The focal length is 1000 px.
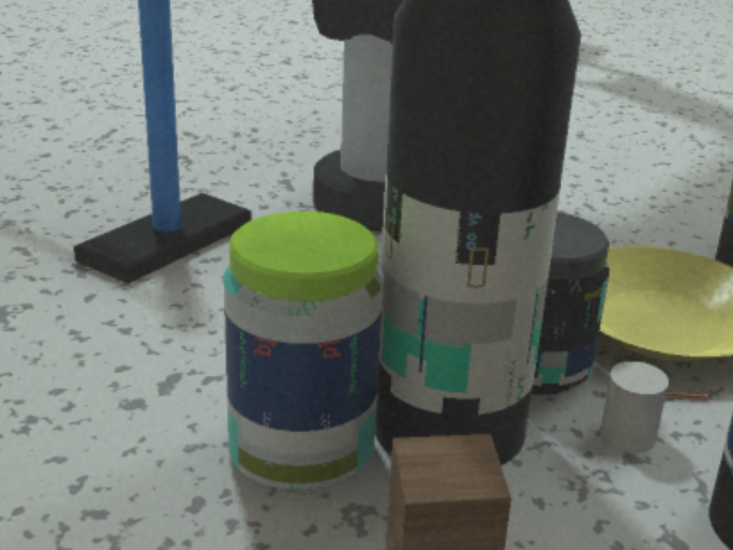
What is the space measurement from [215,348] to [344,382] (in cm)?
17.0

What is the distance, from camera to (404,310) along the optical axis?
1.652ft

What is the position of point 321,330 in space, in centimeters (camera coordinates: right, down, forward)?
(-2.0, 2.6, 47.2)

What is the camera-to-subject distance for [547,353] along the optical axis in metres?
0.583

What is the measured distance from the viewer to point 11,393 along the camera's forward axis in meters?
0.593

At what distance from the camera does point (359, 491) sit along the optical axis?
1.716ft

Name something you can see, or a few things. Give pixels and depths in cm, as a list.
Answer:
- plate [678, 303]: 70.4 cm

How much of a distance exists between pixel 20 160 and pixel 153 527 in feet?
1.604

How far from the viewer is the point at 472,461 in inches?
17.37

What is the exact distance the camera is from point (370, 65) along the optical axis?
75.5 centimetres

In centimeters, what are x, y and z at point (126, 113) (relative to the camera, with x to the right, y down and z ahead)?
(-23.1, -15.7, 100.7)

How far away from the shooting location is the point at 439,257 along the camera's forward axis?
477mm

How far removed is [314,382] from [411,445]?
62 mm

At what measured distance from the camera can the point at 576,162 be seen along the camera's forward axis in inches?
37.57
